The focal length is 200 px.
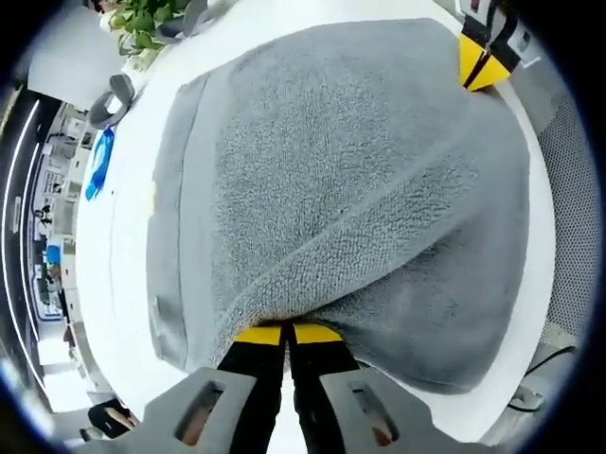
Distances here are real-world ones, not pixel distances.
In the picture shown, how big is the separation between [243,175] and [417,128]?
0.410ft

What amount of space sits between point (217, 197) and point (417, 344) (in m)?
0.173

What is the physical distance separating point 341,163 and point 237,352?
0.377 ft

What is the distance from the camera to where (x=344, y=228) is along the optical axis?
4.15 inches

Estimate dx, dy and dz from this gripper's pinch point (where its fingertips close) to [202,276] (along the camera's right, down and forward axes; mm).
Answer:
(-72, -14, 19)

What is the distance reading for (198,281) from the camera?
0.145m

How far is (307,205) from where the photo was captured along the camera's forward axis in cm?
11.9

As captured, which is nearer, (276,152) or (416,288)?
(416,288)

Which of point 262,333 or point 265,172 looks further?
point 265,172

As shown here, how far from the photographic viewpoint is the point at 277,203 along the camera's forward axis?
126 millimetres

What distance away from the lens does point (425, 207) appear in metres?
0.093

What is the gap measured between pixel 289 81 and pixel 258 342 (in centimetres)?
18.3

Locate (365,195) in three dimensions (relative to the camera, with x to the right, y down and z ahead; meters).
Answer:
(0.039, -0.020, 0.108)

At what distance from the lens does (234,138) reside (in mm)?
146

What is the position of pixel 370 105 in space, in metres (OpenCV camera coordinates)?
(0.051, -0.086, 0.112)

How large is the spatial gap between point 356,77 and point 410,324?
176 mm

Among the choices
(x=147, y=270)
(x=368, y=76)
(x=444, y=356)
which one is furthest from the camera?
(x=147, y=270)

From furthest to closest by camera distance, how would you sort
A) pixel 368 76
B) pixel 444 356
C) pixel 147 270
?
pixel 147 270 → pixel 368 76 → pixel 444 356

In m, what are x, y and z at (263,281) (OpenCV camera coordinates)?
(-0.018, 0.028, 0.106)

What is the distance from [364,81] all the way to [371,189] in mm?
89

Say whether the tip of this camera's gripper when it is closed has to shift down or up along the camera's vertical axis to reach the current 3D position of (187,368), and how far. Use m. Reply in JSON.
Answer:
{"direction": "down", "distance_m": 0.091}

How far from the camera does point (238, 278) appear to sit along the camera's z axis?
0.127 m

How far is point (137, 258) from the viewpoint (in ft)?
0.616

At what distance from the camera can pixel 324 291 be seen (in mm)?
99

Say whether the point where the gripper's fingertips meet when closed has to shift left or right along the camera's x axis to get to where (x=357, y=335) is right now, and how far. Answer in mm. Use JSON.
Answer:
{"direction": "right", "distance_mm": 38}

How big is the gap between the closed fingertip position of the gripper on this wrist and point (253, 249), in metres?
0.046
